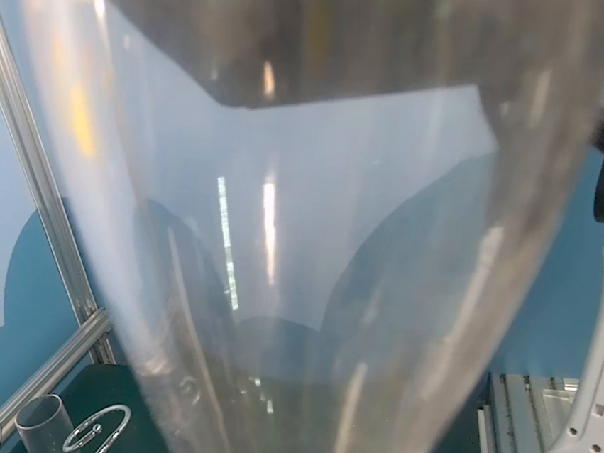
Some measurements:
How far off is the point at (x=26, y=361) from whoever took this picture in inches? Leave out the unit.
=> 29.2
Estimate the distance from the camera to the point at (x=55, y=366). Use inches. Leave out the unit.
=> 30.1
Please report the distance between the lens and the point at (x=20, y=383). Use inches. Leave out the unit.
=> 28.5
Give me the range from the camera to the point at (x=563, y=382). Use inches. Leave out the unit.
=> 30.3
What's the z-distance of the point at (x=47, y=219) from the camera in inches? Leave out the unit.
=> 31.8
